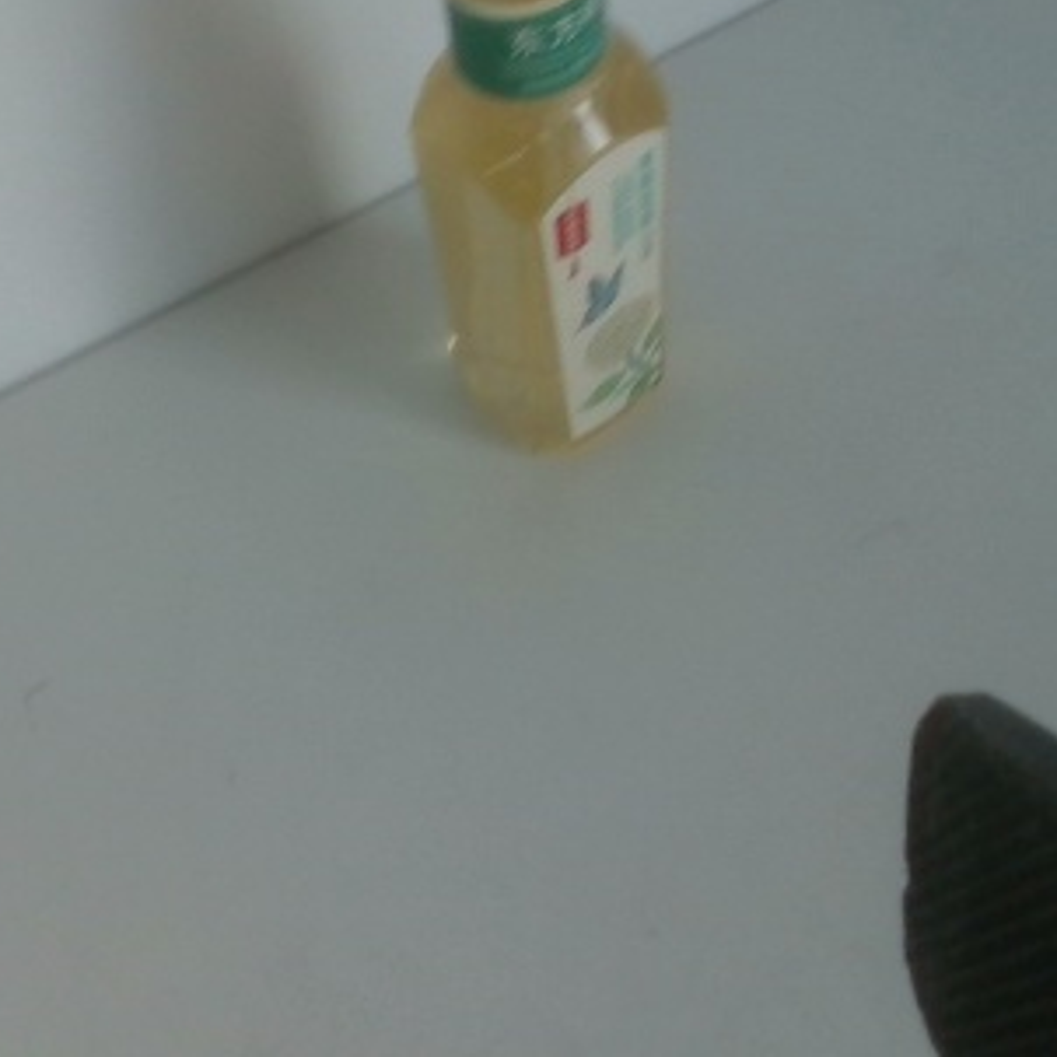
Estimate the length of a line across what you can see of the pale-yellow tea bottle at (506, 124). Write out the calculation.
Real size ≈ 6.7 cm
Endpoints: (414, 124), (666, 124)
Apparent size = 666 - 414 = 252 px
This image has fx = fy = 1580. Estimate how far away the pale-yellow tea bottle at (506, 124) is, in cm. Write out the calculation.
Distance from the camera = focal length * real size / apparent size = 1580 * 6.7 / 252 = 42.0 cm
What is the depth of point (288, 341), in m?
0.56
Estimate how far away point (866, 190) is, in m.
0.55
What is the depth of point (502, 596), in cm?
48.9
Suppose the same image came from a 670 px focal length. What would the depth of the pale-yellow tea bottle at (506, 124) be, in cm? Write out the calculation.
Distance from the camera = focal length * real size / apparent size = 670 * 6.7 / 252 = 17.8 cm
